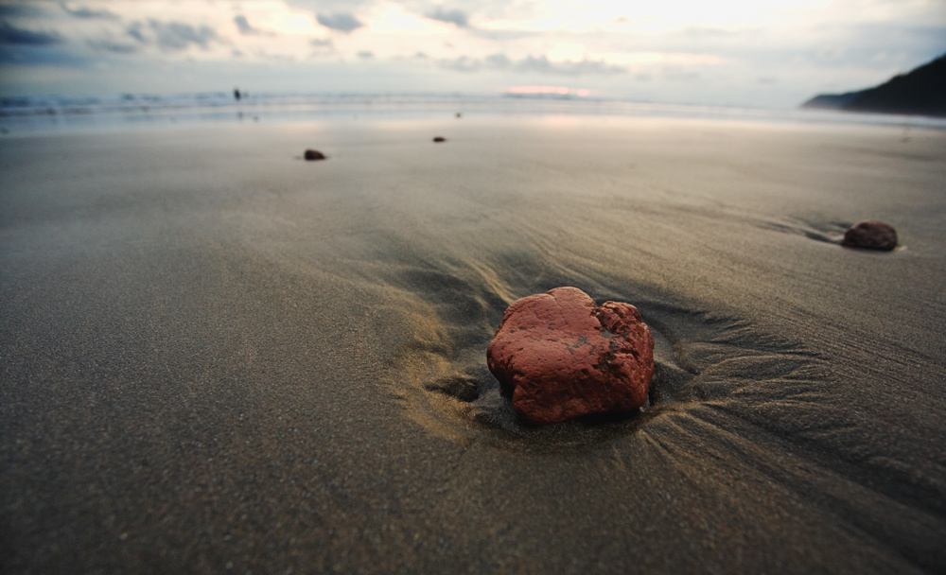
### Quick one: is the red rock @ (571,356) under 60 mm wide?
no

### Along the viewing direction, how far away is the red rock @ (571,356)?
45.0 cm or so.

